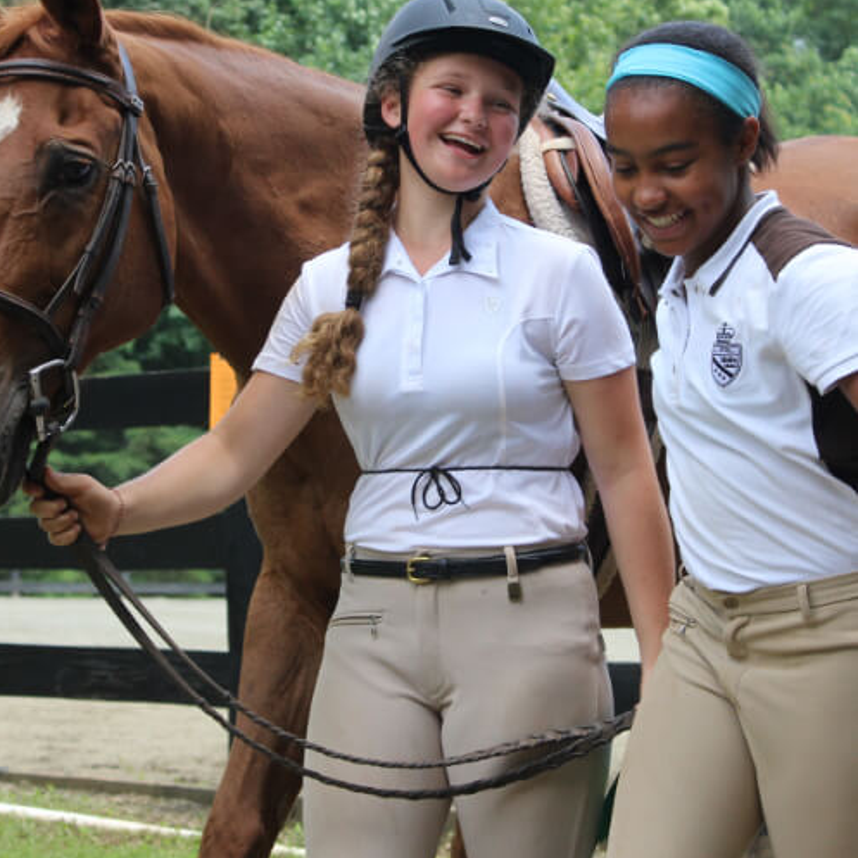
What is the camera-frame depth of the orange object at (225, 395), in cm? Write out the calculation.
Edges: (214, 353), (212, 427)
True span parallel to the image plane ≈ 28.6 cm
Span in the image = √((214 - 212)² + (427 - 353)²) = 74 px
Focal length ≈ 1460 px
Distance = focal length · true span / span in the image = 1460 · 28.6 / 74 = 564.3 cm
